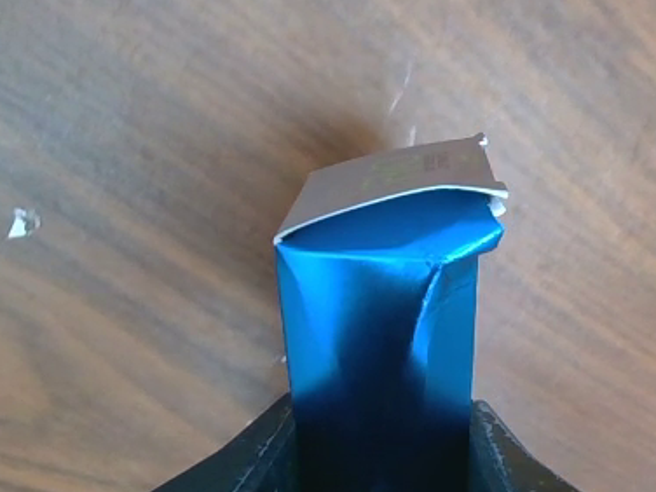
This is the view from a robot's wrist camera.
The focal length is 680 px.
[request] How far back from the lens is the surface at [70, 41]? Answer in metres. Roughly is fine. Return JSON.
[reply] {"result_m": 0.19}
[request] From where the camera sits, does the surface at [37, 243] lie nearer than the surface at [648, 389]? Return JSON.
[reply] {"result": true}
[request] Tell me if the surface at [93, 452] is beyond 0.48 metres from the camera. Return JSON.
[reply] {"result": false}
[request] How far does the surface at [245, 379] lie from the point of view of this shot? Answer in metres. Roughly is fine. Return JSON.
[reply] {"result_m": 0.21}
[request] From where this photo was taken, how far away is the surface at [451, 421]? Answer in metres. Roughly is fine. Return JSON.
[reply] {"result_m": 0.12}
